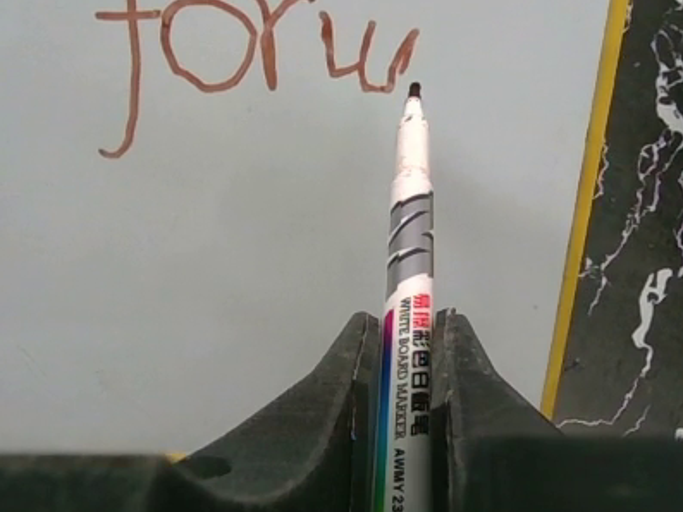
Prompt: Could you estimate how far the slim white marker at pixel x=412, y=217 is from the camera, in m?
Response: 0.157 m

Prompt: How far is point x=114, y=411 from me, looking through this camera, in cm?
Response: 34.3 cm

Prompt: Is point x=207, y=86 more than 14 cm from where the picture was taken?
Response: yes

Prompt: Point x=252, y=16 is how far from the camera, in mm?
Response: 244 mm

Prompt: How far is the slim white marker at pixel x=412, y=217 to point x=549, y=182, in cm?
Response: 13.0 cm

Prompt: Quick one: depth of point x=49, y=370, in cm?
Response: 33.8 cm

